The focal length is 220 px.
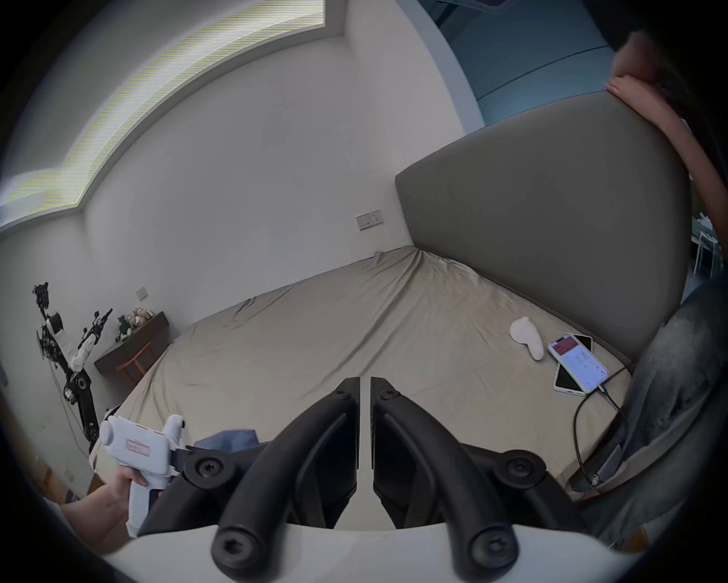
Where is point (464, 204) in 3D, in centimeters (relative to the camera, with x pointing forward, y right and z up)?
(66.2, 35.1, 30.5)

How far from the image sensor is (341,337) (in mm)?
683

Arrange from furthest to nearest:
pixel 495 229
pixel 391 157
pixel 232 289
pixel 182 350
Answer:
pixel 232 289 > pixel 391 157 > pixel 182 350 > pixel 495 229

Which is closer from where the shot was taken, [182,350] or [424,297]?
[424,297]

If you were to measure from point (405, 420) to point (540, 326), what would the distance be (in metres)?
0.55

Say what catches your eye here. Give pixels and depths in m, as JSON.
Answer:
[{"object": "sheet", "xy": [314, 334], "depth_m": 0.749}, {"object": "headboard", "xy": [551, 245], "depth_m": 0.369}]

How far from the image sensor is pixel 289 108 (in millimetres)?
1069

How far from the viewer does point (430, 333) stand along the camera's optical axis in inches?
22.14

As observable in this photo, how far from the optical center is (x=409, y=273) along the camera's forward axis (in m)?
1.00

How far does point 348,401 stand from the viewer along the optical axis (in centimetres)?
8.4

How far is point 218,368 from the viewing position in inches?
28.03

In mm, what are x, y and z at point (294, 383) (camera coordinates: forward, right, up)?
(534, -188, -249)

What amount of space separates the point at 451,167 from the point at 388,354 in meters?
0.65

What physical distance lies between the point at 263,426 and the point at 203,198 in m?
1.58

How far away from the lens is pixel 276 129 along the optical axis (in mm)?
1119

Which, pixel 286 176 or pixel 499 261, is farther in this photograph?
pixel 286 176

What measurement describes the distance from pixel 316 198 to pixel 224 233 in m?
0.72

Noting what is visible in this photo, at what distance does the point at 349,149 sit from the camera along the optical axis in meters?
1.24
